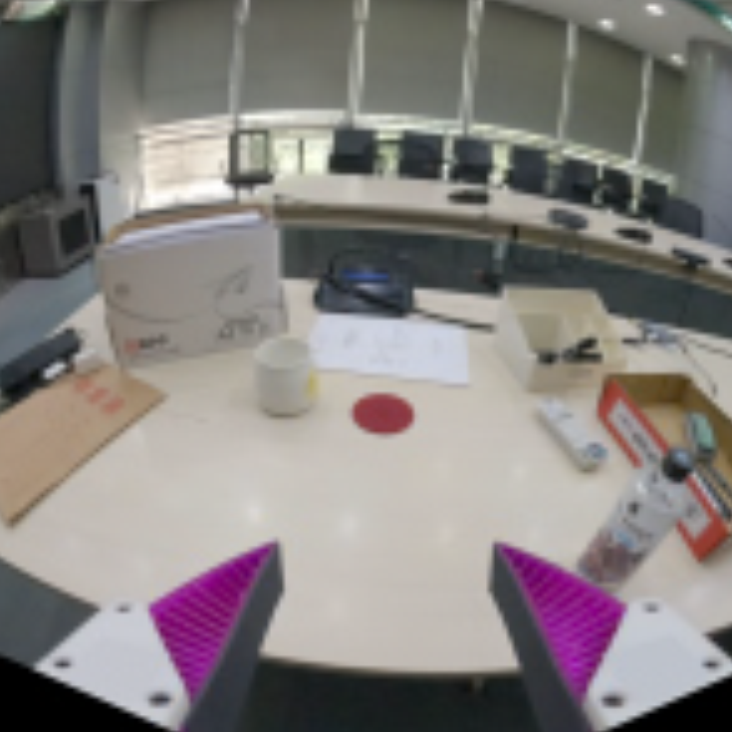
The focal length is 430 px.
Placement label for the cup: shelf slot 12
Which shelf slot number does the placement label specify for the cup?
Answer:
The placement label specifies shelf slot 12 for the cup.
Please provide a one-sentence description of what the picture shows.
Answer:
The picture shows a robotic gripper facing a pale table in a meeting room, with a cup, a red disc, a bottle, boxes and papers laid out on it.
Please estimate how far the table at (331, 505) lies from the spot at pixel (356, 306). Use millimeters. Use a full sentence.
Answer:
From the table at (331, 505) to the spot at pixel (356, 306) it is 512mm.
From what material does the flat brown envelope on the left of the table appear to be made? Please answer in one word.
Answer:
Paper
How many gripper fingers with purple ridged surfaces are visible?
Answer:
Two gripper fingers
